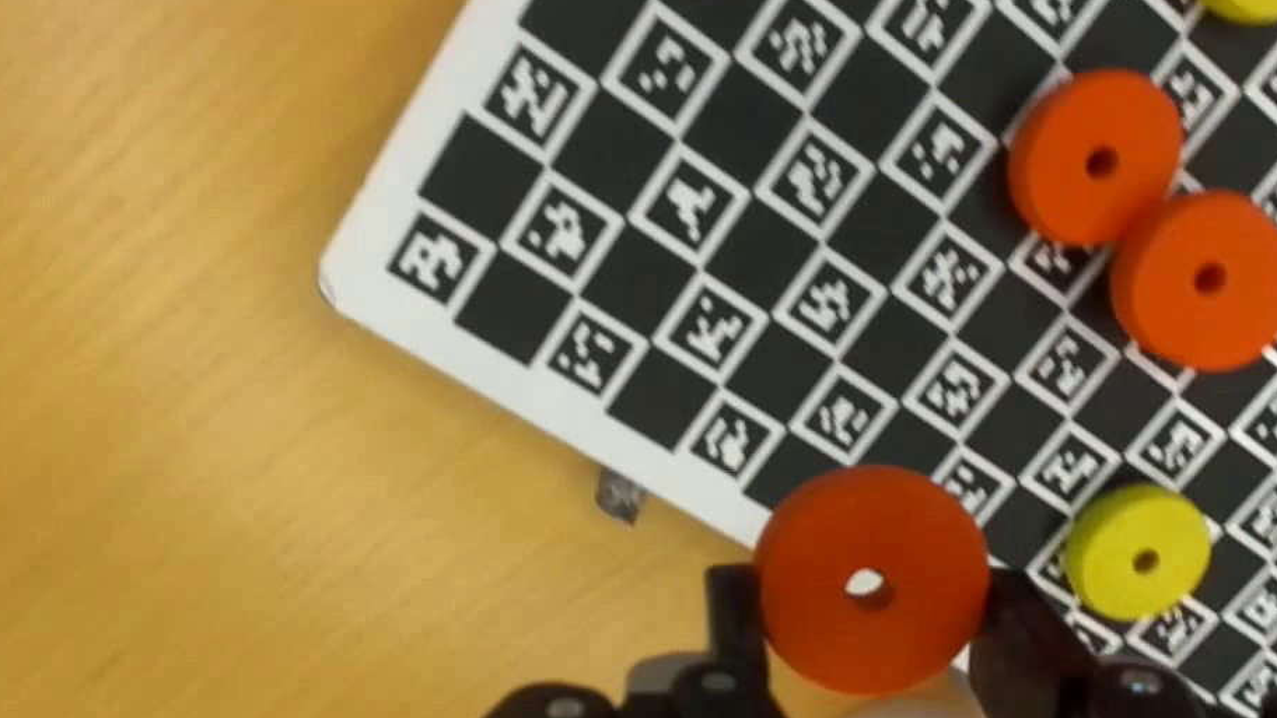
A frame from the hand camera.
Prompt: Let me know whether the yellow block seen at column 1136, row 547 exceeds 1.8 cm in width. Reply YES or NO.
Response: YES

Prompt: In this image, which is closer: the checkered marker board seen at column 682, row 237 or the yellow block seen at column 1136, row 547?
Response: The checkered marker board, it seems.

